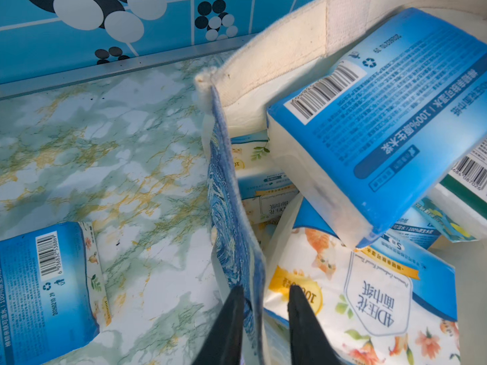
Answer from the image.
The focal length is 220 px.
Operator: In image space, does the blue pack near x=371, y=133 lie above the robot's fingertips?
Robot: yes
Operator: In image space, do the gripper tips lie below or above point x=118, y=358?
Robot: above
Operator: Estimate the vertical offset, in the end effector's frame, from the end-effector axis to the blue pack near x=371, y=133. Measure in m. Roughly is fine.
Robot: 0.05 metres up
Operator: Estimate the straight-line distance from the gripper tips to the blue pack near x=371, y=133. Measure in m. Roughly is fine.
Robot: roughly 0.09 metres
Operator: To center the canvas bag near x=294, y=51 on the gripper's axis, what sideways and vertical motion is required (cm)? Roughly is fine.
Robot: 2 centimetres right / 9 centimetres up
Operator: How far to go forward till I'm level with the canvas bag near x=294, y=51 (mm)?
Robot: roughly 77 millimetres
